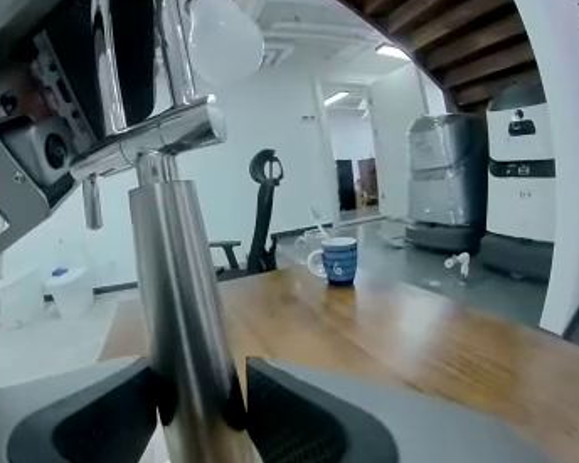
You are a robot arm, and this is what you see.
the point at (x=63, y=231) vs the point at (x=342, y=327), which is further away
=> My answer is the point at (x=63, y=231).
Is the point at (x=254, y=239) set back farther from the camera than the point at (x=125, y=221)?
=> no
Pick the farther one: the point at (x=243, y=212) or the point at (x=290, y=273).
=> The point at (x=243, y=212) is the farther one.
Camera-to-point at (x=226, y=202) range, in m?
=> 2.67 m, roughly.
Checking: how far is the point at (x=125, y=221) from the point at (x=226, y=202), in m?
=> Around 1.11 m.
